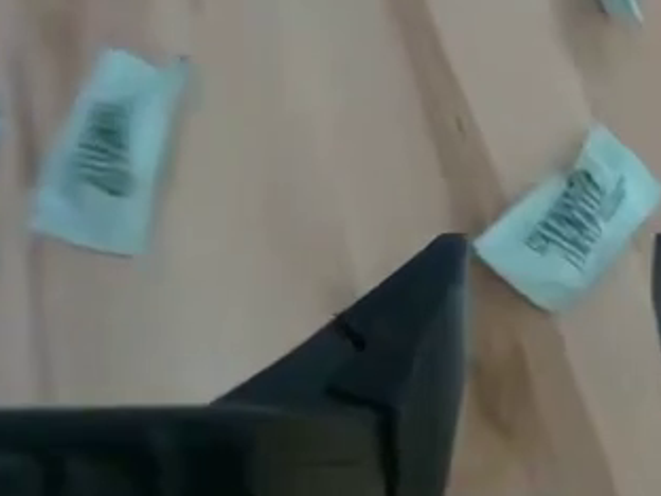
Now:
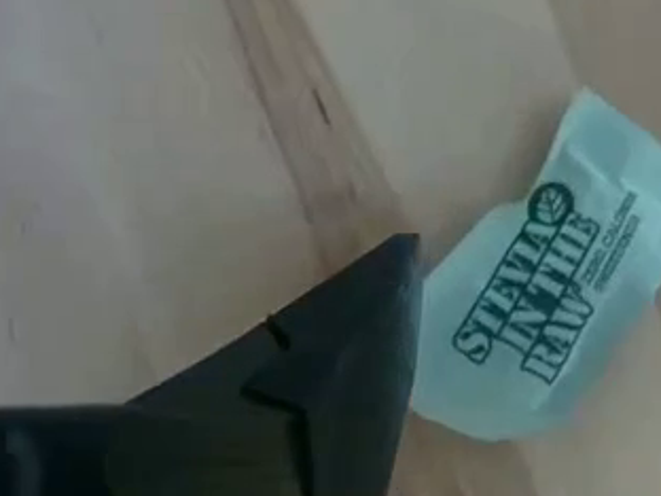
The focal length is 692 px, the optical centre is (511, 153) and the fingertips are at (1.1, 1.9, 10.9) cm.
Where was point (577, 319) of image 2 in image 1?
[594, 236]
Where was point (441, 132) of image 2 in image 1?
[523, 138]
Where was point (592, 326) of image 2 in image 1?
[601, 243]
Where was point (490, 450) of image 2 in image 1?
[542, 313]
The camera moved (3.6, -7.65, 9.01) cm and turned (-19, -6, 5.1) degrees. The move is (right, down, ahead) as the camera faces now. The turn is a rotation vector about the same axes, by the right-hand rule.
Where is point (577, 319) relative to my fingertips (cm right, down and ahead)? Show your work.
Match in image 1: (594, 236)
Lens distortion: small
Corrected for the turn = (594, 236) rotated by (19, 6, -5.1) degrees = (668, -8)
Disparity in y = -8 - 319 = -327 px
Pixels from centre = -8 - 153 = -161 px
Depth = (focal length × move down - pixels from centre × move ahead) / disparity = (692 × (-7.65) - (-161) × 9.01) / (-327) = (-5293.8 - (-1450.61)) / (-327) = -3843.19 / (-327) = 11.8 cm
Right of the camera = (x - centre x) × depth / focal length = (577 - 511) × 11.8 / 692 = 1.1 cm
Down from the camera = (y - centre y) × depth / focal length = (319 - 153) × 11.8 / 692 = 2.8 cm
Offset = (right, down, depth) - fingertips = (1.1, 2.8, 11.8) - (1.1, 1.9, 10.9) = (0.0, 0.9, 0.9) cm
If I closed now, would that point be between the fingertips? maybe
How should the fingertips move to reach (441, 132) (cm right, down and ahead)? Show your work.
Match in image 1: (523, 138)
Lens distortion: small
Corrected for the turn = (523, 138) rotated by (19, 6, -5.1) degrees = (587, -108)
Disparity in y = -108 - 132 = -240 px
Pixels from centre = -108 - 153 = -261 px
Depth = (focal length × move down - pixels from centre × move ahead) / disparity = (692 × (-7.65) - (-261) × 9.01) / (-240) = (-5293.8 - (-2351.61)) / (-240) = -2942.19 / (-240) = 12.3 cm
Right of the camera = (x - centre x) × depth / focal length = (441 - 511) × 12.3 / 692 = -1.2 cm
Down from the camera = (y - centre y) × depth / focal length = (132 - 153) × 12.3 / 692 = -0.4 cm
Offset = (right, down, depth) - fingertips = (-1.2, -0.4, 12.3) - (1.1, 1.9, 10.9) = (-2.3, -2.3, 1.4) cm
If I closed now, would that point be between the fingertips? no
